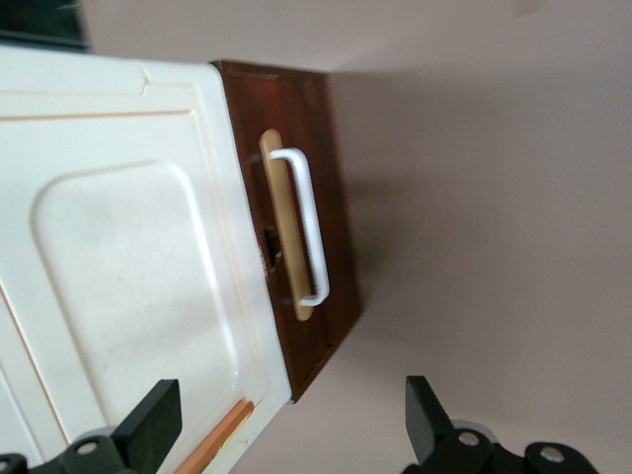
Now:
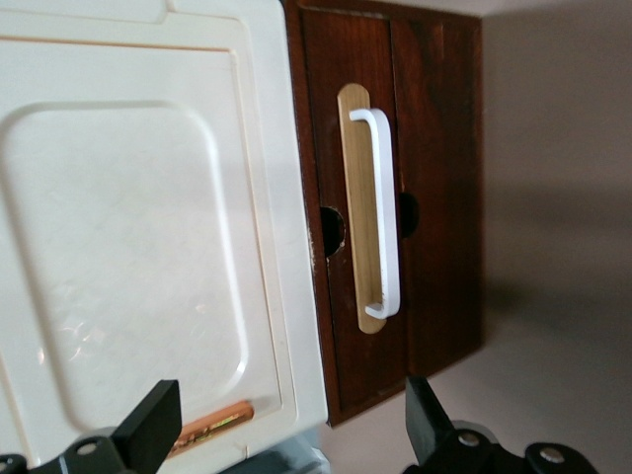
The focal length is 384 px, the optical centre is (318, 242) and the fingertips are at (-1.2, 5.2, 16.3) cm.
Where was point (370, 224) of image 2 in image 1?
[297, 234]
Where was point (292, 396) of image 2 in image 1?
[268, 385]
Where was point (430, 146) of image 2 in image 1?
[315, 170]
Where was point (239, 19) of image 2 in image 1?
[194, 85]
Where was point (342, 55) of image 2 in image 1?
[259, 108]
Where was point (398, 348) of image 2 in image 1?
[321, 326]
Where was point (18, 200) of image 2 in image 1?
[55, 265]
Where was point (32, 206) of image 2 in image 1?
[66, 269]
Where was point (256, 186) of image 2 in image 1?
[222, 219]
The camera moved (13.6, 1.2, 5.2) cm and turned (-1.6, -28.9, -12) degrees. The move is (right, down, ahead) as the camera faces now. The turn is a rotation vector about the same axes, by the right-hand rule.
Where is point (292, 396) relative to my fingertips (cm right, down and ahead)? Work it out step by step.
In image 1: (268, 385)
Lens distortion: small
With the camera's turn undone = (268, 385) rotated by (1.6, 28.9, 12) degrees = (437, 386)
Shift in x = 437 - 292 = 145 px
Pixels from centre = 437 - 318 = 119 px
Depth = (focal length * move right - pixels from centre * move ahead) / shift = (384 * 13.6 - 119 * 5.2) / 145 = (5222.4 - 618.8) / 145 = 4603.6 / 145 = 31.7 cm
Right of the camera = (x - centre x) * depth / focal length = (292 - 318) * 31.7 / 384 = -2.1 cm
Down from the camera = (y - centre y) * depth / focal length = (396 - 242) * 31.7 / 384 = 12.7 cm
From the fingertips = (right, down, depth) - fingertips = (-2.1, 12.7, 31.7) - (-1.2, 5.2, 16.3) = (-0.9, 7.5, 15.4) cm
Is that point where the fingertips would close? no
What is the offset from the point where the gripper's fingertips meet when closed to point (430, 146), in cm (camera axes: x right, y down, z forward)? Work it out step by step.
In image 1: (315, 170)
Lens distortion: small
With the camera's turn undone = (315, 170) rotated by (1.6, 28.9, 12) degrees = (545, 171)
Shift in x = 545 - 430 = 115 px
Pixels from centre = 545 - 318 = 227 px
Depth = (focal length * move right - pixels from centre * move ahead) / shift = (384 * 13.6 - 227 * 5.2) / 115 = (5222.4 - 1180.4) / 115 = 4042 / 115 = 35.1 cm
Right of the camera = (x - centre x) * depth / focal length = (430 - 318) * 35.1 / 384 = 10.2 cm
Down from the camera = (y - centre y) * depth / focal length = (146 - 242) * 35.1 / 384 = -8.8 cm
From the fingertips = (right, down, depth) - fingertips = (10.2, -8.8, 35.1) - (-1.2, 5.2, 16.3) = (11.4, -14.0, 18.8) cm
Is that point where the fingertips would close? no
